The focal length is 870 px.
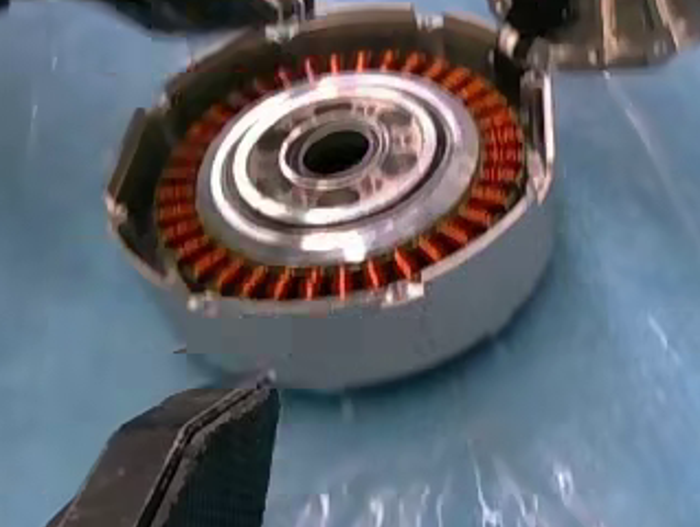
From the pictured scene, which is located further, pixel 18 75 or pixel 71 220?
pixel 18 75

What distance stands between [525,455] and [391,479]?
26 millimetres

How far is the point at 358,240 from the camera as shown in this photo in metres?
0.167

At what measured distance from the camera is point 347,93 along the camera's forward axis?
19.7 centimetres

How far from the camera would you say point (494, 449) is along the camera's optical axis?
163 mm

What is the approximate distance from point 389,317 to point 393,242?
0.67 inches

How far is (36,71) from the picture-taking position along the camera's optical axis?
284mm

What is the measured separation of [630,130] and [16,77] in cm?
18.8

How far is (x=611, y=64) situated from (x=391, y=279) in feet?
0.201

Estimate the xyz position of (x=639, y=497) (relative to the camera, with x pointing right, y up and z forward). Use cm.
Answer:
(5.3, -4.3, 15.0)

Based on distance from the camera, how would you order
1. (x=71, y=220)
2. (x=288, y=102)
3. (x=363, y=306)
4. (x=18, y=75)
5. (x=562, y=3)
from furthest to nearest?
(x=18, y=75) > (x=71, y=220) > (x=288, y=102) > (x=562, y=3) > (x=363, y=306)

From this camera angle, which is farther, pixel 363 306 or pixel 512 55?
pixel 512 55

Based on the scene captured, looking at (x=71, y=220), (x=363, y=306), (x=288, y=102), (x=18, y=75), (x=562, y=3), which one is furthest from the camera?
(x=18, y=75)

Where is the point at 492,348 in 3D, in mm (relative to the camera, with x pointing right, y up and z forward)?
(30, -18, 179)

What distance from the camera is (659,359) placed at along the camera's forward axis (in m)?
0.168

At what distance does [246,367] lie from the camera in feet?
0.563

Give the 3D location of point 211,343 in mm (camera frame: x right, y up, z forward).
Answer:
(-26, -16, 169)

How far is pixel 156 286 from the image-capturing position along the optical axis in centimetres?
16.6

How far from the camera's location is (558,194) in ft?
0.670

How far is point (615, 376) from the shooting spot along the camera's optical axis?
168mm

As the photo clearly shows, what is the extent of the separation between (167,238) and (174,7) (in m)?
0.050

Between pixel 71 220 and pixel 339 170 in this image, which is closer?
pixel 339 170

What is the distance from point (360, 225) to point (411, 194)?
12mm
